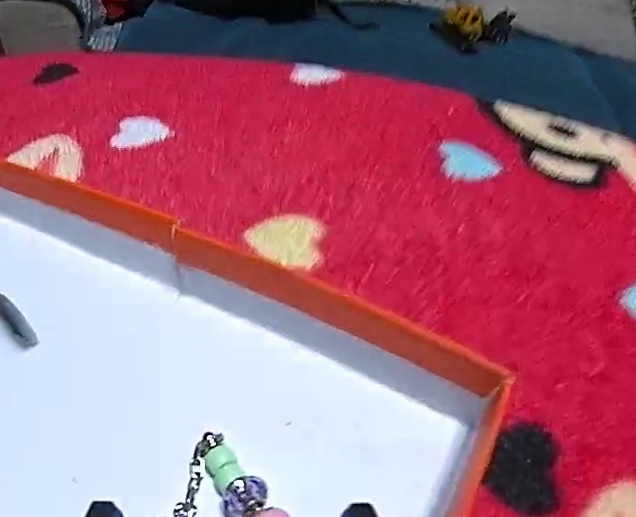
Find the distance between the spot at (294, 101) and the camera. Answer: 30.7cm
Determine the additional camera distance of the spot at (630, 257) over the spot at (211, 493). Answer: 8.8cm
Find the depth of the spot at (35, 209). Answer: 21.5cm
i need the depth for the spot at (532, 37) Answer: 131.0cm
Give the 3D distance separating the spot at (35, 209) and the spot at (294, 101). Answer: 15.2cm
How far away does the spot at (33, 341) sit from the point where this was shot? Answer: 18.3cm
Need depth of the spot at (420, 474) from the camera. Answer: 15.9cm
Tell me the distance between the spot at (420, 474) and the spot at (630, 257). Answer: 15.5cm
